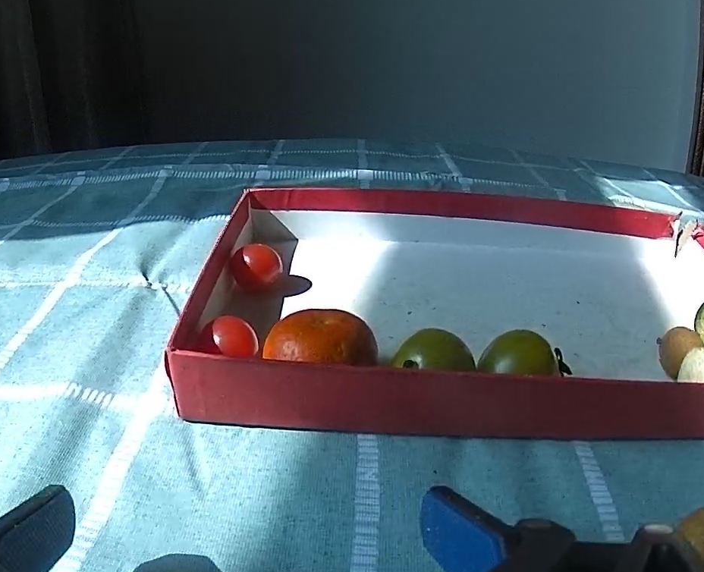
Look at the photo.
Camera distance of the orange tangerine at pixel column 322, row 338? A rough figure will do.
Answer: It's about 212 mm away.
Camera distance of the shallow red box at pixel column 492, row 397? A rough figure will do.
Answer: It's about 203 mm away.
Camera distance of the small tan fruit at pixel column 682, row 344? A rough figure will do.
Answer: It's about 247 mm away.
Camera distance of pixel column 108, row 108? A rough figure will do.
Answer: It's about 1205 mm away.
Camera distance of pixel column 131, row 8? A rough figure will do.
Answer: It's about 1174 mm away.
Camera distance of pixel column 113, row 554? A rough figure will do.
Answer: It's about 152 mm away.
